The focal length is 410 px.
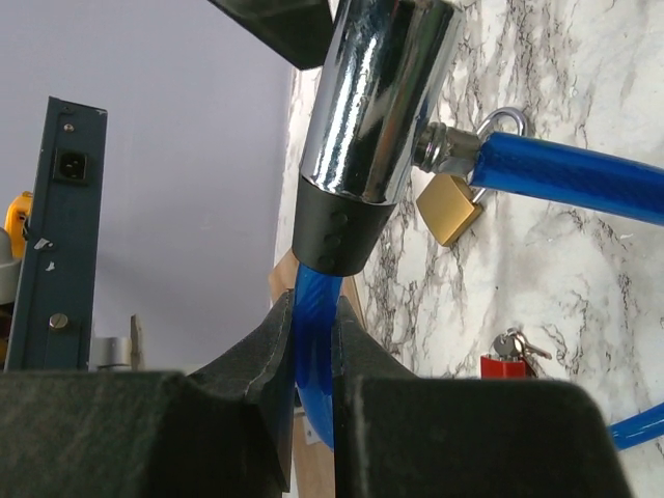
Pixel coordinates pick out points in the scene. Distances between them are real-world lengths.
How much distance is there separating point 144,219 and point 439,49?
0.620 m

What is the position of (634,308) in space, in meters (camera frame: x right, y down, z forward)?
(0.170, 0.031, 0.228)

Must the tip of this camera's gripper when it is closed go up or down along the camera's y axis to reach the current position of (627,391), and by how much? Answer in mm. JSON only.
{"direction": "down", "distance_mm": 60}

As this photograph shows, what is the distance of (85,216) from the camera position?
1.030 ft

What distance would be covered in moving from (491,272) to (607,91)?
5.53 inches

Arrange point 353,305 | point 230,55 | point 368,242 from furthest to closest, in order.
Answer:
point 230,55
point 353,305
point 368,242

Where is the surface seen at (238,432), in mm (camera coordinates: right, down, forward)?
(-12, 22, 51)

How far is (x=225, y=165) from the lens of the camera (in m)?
0.668

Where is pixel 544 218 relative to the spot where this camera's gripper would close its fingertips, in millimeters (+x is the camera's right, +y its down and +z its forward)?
(151, -43, 130)

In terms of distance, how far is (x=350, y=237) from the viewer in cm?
9.2

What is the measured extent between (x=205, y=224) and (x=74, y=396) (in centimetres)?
65.7

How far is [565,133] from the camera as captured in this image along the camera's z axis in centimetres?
26.8

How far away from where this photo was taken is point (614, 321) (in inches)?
9.30

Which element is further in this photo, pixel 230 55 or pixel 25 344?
pixel 230 55

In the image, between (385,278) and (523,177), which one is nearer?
(523,177)

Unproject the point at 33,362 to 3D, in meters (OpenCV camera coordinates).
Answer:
(-0.190, 0.069, 0.254)

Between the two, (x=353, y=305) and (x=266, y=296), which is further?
(x=266, y=296)

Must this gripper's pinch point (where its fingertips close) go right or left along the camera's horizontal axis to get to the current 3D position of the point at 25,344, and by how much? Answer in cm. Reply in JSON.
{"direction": "left", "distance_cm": 19.1}

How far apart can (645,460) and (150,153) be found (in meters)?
0.649

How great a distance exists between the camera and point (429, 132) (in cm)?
8.5

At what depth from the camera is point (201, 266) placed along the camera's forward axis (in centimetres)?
66.1

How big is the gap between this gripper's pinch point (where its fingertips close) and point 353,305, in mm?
324

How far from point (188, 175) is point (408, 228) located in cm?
39.8

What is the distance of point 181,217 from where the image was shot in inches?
25.17

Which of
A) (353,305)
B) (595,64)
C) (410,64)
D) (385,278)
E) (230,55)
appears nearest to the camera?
(410,64)

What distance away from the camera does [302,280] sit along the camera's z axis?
0.342 ft
